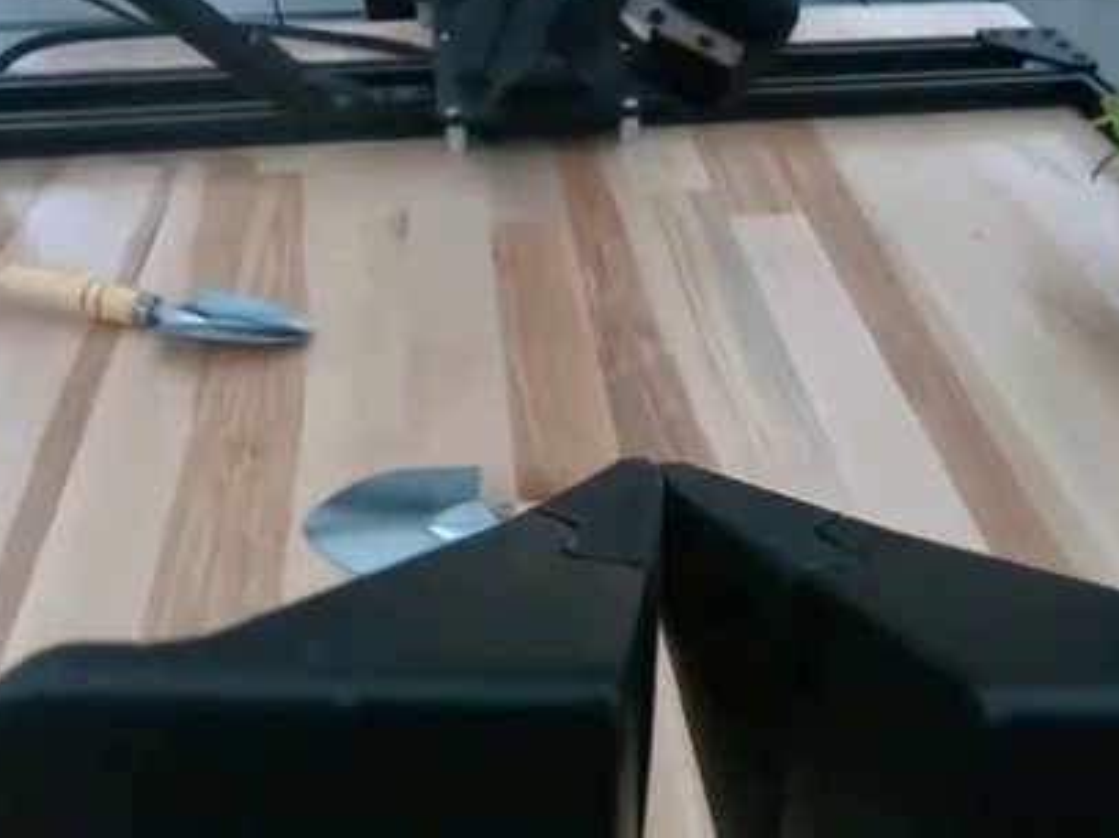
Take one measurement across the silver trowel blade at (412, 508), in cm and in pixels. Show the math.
Physical span ≈ 6.5 cm
Opposite edges: (316, 546), (480, 483)
Span in the image = √((480 - 316)² + (546 - 483)²) = 176 px
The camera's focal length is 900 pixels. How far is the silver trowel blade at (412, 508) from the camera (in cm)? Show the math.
Distance from the camera = focal length · physical span / span in the image = 900 · 6.5 / 176 = 33.2 cm
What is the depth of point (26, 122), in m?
0.529
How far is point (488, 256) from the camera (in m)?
0.466
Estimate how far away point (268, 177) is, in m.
0.518
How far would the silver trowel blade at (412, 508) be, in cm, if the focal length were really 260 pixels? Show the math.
Distance from the camera = focal length · physical span / span in the image = 260 · 6.5 / 176 = 9.6 cm
